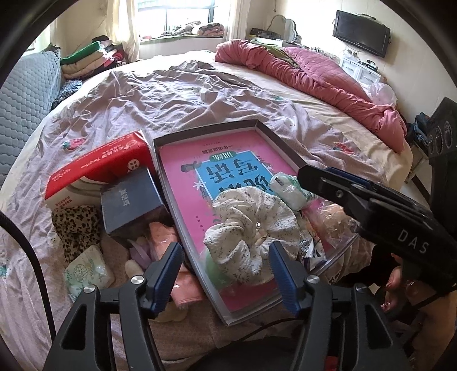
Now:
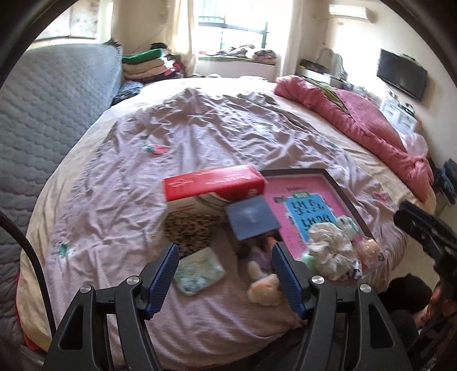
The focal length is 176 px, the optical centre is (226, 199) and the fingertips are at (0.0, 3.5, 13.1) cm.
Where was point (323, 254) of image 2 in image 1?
[221, 245]
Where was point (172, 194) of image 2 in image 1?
[50, 189]
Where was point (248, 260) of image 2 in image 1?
[129, 258]
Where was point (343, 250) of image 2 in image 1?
[278, 229]
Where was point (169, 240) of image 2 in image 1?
[62, 242]
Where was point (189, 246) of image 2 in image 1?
[78, 247]
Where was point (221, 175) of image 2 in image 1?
[99, 153]
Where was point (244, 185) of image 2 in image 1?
[119, 157]
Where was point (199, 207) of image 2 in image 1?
[76, 198]
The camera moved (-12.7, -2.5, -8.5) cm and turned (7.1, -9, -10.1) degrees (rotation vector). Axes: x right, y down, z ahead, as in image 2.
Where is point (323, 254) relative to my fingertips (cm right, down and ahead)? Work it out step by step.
Match in image 1: (221, 245)
Lens distortion: too large to triangulate
Depth ≈ 21.6 cm
Right of the camera ≈ 13.9 cm
Down from the camera ≈ 7.9 cm
Offset = (right, down, depth) - fingertips = (13.9, 7.9, 21.6) - (0.0, 3.5, 13.1) = (13.9, 4.4, 8.5) cm
Between the fingers? no
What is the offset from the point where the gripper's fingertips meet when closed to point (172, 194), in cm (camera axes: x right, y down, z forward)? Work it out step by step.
Match in image 1: (50, 189)
Lens distortion: too large to triangulate
Depth ≈ 27.4 cm
Right of the camera ≈ -8.8 cm
Down from the camera ≈ -0.9 cm
Offset = (right, down, depth) - fingertips = (-8.8, -0.9, 27.4) - (0.0, 3.5, 13.1) = (-8.8, -4.4, 14.3) cm
Between the fingers? no
